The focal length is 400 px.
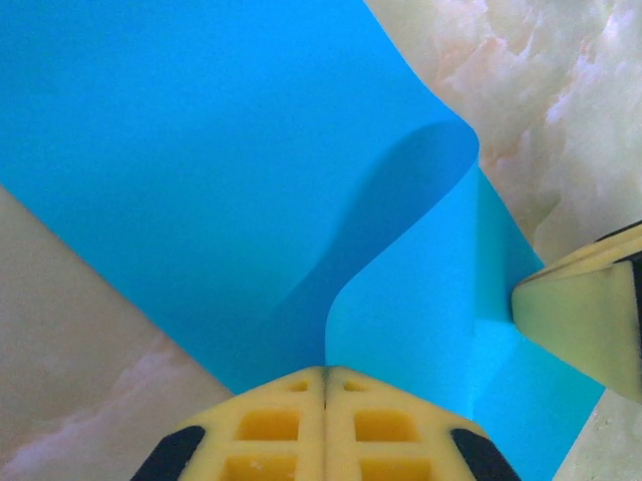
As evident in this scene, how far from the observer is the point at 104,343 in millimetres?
85

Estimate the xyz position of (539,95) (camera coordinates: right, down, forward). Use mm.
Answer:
(77, -51, 138)

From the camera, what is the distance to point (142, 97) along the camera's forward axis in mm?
88

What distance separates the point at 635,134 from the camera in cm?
15.9

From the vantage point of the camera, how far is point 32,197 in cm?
8.0

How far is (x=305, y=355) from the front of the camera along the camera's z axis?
0.10 meters

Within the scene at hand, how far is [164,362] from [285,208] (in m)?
0.05

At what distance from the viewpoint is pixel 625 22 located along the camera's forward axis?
0.515 feet

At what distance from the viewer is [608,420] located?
151 millimetres

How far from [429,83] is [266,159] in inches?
2.28

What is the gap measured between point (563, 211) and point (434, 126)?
2.49 inches

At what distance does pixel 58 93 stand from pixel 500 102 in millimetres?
125

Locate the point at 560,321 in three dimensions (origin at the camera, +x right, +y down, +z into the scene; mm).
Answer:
(68, 23, 111)

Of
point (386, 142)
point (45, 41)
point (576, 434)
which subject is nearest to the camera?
point (45, 41)

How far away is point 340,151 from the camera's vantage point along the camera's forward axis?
0.350ft

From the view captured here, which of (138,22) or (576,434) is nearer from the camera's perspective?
(138,22)

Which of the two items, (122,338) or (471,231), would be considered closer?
(122,338)

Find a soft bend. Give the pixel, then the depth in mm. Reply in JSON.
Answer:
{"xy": [463, 150], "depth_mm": 123}
